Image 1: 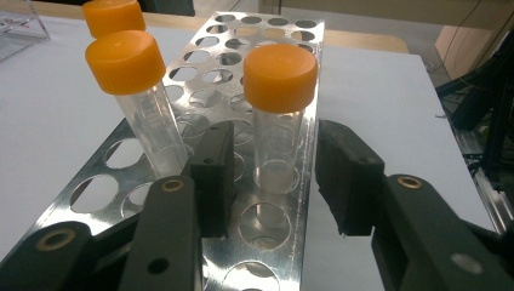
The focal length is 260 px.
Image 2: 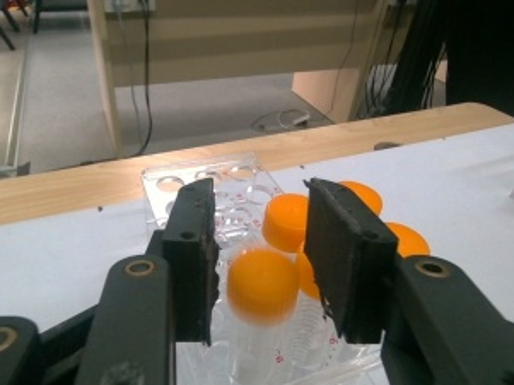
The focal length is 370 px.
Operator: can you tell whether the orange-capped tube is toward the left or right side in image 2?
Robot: right
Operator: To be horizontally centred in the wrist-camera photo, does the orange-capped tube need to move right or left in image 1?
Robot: right
